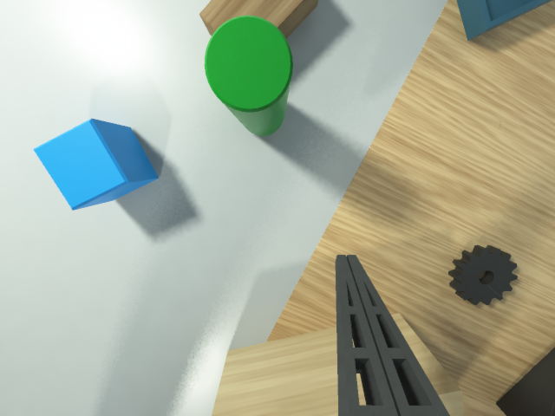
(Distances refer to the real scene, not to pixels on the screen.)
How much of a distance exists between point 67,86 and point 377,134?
0.690ft

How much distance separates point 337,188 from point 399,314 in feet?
0.373

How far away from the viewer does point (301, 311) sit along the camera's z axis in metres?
0.192

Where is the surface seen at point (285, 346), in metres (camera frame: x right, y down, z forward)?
(0.006, 0.108, 0.188)

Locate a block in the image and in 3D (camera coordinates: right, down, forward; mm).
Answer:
(308, 377), at (20, 111, 157)

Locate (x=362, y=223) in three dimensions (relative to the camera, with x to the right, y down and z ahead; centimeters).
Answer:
(6.3, 1.1, 17.8)

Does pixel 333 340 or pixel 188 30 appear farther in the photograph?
pixel 333 340

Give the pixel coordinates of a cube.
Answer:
[96, 163]

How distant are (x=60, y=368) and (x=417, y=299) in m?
0.299

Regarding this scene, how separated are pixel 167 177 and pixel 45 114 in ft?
0.293

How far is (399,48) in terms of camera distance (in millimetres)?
156

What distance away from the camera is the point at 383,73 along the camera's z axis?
0.159 meters

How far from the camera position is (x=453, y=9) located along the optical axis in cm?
15.2

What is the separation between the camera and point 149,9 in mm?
151

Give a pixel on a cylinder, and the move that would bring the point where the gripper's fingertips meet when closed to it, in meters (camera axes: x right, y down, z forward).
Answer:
(251, 72), offset (-0.038, -0.067, -0.022)

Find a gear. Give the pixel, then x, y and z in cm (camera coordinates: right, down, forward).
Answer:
(491,278), at (16.0, 5.3, 18.1)

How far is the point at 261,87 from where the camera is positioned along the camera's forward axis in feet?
0.268

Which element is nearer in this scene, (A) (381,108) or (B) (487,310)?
(A) (381,108)

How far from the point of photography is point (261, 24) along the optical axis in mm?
78

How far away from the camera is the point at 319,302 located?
19.1cm
